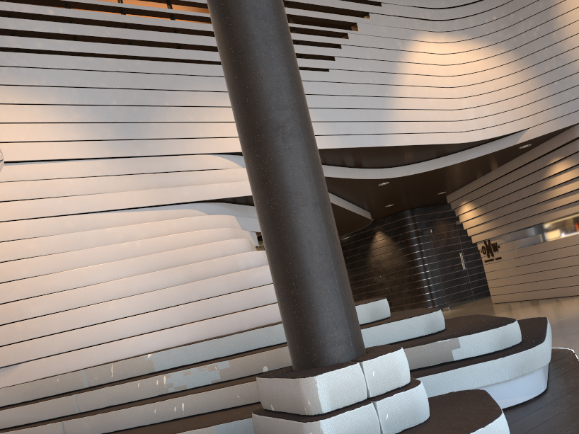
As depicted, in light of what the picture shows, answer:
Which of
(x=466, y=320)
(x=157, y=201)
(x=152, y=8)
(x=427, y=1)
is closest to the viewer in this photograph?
(x=466, y=320)

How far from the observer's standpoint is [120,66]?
671 cm

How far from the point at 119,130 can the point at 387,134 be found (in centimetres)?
402

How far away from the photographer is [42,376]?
529cm

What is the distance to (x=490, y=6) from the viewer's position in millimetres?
10396

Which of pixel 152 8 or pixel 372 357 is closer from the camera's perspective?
pixel 372 357

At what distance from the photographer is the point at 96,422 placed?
187 inches

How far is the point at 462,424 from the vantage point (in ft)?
8.64

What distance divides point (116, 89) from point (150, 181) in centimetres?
99

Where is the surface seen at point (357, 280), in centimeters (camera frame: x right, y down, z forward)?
(189, 178, 1737)

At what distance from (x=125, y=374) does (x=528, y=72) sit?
7958mm

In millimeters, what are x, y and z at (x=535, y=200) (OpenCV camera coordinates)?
(4547, -289, 11682)

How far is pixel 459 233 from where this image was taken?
592 inches

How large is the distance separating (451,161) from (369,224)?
6244 millimetres

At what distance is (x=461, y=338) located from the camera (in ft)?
14.1

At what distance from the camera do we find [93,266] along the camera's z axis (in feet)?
18.6

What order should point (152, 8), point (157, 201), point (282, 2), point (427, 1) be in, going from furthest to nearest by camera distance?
1. point (427, 1)
2. point (152, 8)
3. point (157, 201)
4. point (282, 2)

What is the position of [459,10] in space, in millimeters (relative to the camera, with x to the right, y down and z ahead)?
(2697, -3241, 10447)

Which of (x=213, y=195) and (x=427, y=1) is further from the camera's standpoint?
(x=427, y=1)

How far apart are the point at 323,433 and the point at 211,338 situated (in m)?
2.68

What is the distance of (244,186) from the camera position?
23.4 feet

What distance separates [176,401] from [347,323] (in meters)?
2.19
